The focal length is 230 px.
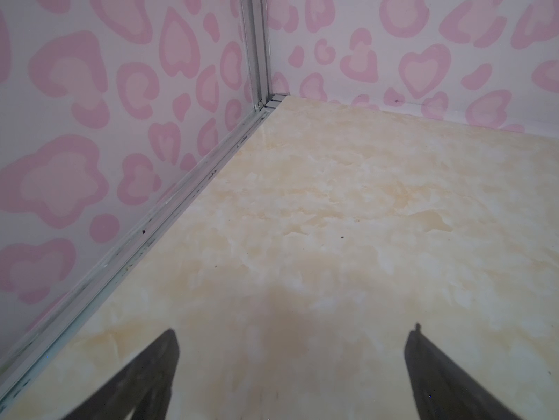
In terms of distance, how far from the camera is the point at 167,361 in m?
0.09

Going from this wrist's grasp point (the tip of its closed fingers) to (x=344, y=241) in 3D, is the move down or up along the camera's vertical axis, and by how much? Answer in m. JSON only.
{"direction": "up", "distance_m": 0.020}

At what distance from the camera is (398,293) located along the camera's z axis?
200mm

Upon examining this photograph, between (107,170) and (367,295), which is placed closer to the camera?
(367,295)

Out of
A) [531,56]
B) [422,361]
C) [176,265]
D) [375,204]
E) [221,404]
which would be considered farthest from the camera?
[531,56]

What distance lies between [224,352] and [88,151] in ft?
0.78

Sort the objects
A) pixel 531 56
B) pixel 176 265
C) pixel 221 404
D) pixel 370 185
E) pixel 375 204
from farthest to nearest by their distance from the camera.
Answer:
1. pixel 531 56
2. pixel 370 185
3. pixel 375 204
4. pixel 176 265
5. pixel 221 404

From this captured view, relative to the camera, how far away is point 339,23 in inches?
15.11

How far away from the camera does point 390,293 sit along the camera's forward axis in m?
0.20

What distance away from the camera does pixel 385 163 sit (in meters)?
0.31

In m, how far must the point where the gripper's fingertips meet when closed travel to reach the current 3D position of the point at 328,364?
0.10

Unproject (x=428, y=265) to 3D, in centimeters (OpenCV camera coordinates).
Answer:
(14.0, 4.9, 21.4)

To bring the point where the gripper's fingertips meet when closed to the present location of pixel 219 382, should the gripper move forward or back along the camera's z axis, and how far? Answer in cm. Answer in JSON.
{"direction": "forward", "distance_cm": 7.6}

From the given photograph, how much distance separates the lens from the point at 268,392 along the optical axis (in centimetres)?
16.4

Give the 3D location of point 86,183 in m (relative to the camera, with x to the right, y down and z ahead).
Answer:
(-0.208, -0.027, 0.264)

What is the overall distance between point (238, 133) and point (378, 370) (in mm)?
406

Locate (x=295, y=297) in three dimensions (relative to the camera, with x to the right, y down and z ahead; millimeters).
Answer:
(14, 71, 205)

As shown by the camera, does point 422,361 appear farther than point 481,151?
No

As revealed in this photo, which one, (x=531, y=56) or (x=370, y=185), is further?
(x=531, y=56)

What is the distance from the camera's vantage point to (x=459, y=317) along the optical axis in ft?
0.60

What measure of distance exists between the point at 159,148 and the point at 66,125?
0.11 meters

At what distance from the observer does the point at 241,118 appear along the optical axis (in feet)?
1.60

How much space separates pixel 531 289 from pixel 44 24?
0.47m

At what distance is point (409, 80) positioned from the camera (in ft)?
1.28

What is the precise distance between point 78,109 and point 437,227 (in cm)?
38.3

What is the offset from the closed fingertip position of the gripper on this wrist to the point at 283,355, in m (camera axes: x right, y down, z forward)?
(0.000, 0.052, 0.083)

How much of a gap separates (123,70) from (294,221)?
9.69 inches
